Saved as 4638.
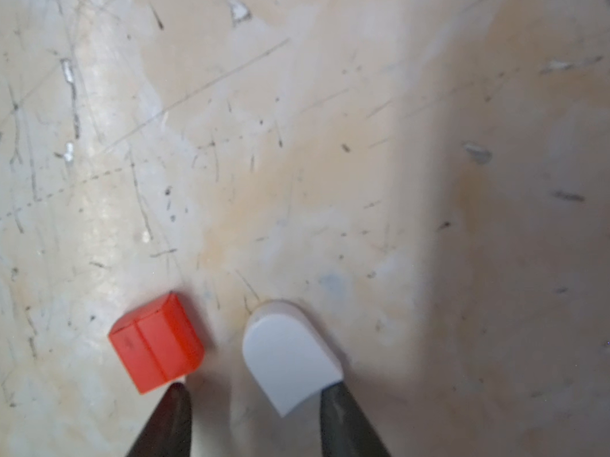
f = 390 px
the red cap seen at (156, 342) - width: 0.018 m
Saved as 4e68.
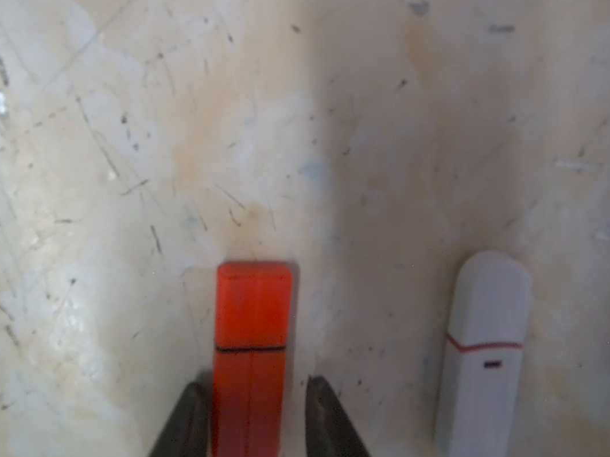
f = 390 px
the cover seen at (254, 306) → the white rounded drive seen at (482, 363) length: 0.062 m
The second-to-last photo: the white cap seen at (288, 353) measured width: 0.019 m
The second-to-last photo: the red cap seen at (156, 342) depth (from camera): 0.089 m
